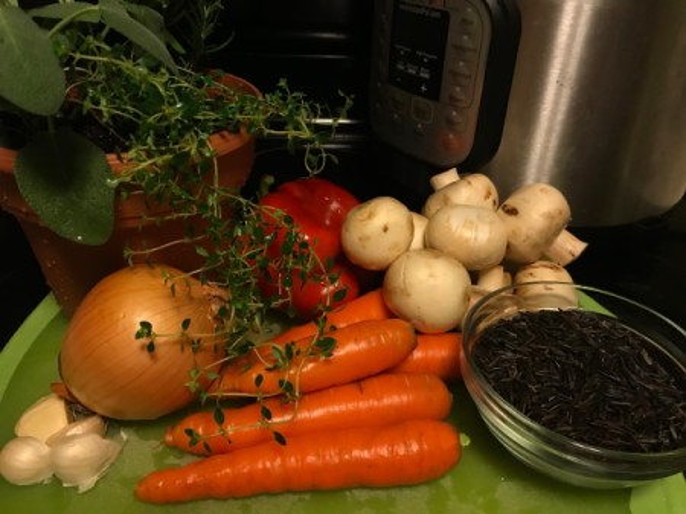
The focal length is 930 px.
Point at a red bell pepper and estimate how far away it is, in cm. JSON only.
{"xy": [320, 237], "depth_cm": 58.2}
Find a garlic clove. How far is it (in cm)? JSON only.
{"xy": [83, 459], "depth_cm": 47.3}
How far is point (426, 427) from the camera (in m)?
0.500
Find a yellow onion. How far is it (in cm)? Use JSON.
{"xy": [134, 357], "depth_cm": 48.0}
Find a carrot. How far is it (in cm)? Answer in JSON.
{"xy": [313, 462], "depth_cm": 48.6}
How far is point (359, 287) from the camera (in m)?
0.594
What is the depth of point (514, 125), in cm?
56.1
